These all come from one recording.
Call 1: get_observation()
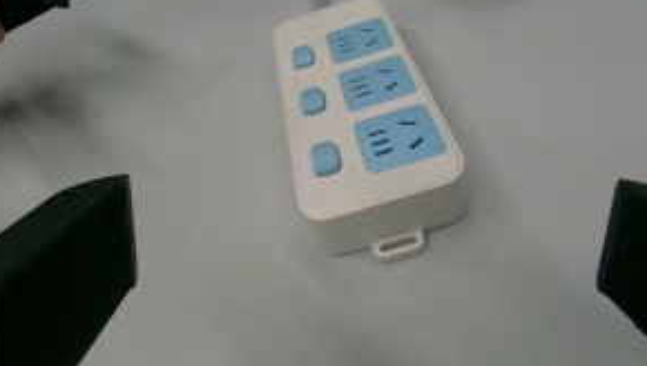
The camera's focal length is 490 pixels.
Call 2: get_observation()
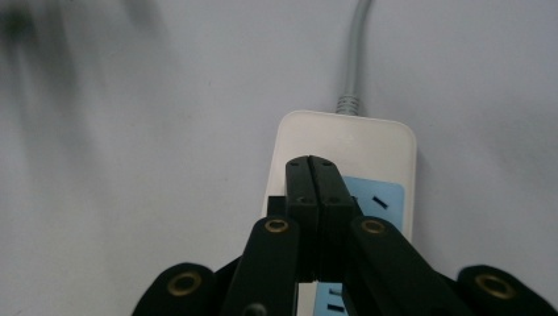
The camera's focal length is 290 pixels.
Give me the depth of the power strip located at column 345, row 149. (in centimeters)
14.4 centimeters
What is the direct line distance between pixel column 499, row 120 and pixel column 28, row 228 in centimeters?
29.9 centimeters
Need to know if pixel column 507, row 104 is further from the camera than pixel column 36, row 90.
no
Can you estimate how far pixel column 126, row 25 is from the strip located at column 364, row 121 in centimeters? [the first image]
31.9 centimeters
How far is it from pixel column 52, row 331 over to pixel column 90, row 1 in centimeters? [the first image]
53.8 centimeters
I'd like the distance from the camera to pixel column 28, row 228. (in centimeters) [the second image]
18.2 centimeters
